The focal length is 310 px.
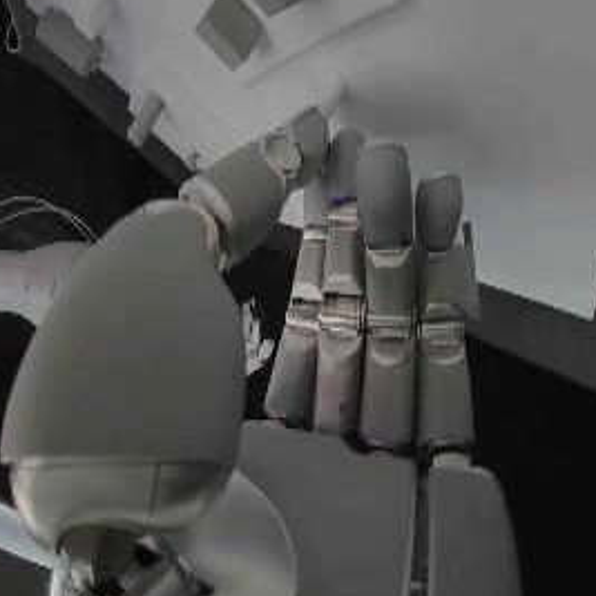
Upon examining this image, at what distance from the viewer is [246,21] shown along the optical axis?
0.09m

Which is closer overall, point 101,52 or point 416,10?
point 416,10

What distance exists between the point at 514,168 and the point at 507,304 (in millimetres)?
108

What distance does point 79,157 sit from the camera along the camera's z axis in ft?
2.95

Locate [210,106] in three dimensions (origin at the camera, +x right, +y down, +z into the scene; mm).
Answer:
(-59, -107, 188)

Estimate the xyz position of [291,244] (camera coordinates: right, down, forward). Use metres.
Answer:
(-0.008, -0.055, 0.390)

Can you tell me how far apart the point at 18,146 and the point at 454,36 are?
1248mm

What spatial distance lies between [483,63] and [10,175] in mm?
1256

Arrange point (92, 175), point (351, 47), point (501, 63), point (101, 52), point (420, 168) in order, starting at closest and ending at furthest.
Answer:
point (501, 63) → point (351, 47) → point (420, 168) → point (101, 52) → point (92, 175)

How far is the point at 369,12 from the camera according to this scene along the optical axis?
71mm

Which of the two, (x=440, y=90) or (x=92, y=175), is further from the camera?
(x=92, y=175)

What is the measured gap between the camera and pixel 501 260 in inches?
5.87

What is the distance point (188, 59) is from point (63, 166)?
43.70 inches

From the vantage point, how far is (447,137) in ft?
0.35

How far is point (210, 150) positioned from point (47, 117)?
1049mm

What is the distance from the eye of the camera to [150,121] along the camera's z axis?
20.1cm

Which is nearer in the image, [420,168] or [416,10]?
[416,10]

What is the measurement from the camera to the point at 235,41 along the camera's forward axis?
3.58 inches

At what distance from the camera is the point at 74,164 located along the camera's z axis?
2.936 feet

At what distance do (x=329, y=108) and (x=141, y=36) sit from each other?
15.2cm

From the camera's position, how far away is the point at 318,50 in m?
0.10

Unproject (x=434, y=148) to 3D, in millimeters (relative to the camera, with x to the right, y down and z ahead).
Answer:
(58, -48, 115)

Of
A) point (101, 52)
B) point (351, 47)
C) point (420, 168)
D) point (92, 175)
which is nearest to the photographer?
point (351, 47)
